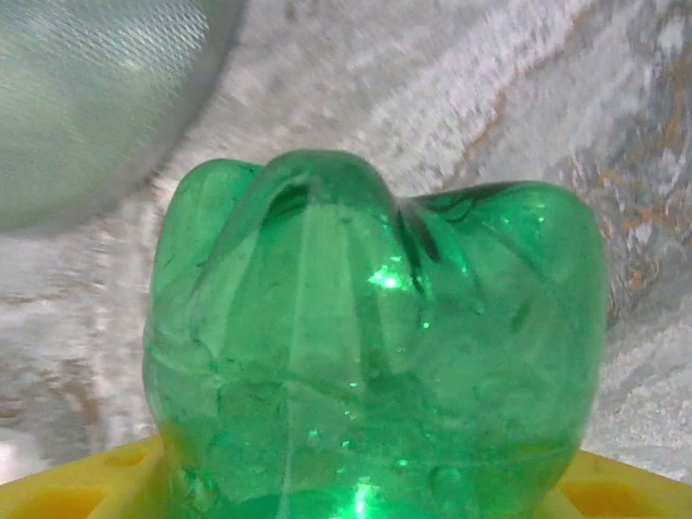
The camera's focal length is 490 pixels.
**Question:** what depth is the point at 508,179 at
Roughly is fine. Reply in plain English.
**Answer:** The camera is 6 inches from the point at 508,179.

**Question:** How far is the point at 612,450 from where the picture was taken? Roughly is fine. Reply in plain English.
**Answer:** 5 inches.

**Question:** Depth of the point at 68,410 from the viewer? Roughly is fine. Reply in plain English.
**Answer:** Depth: 8 inches.

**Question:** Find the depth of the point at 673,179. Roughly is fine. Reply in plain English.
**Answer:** Roughly 5 inches from the viewpoint.

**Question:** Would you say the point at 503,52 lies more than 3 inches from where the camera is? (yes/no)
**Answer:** yes

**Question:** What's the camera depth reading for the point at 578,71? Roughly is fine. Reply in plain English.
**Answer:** Estimated at 6 inches.

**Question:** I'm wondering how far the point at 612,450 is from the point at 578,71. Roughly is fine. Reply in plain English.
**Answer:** It comes to 4 inches.

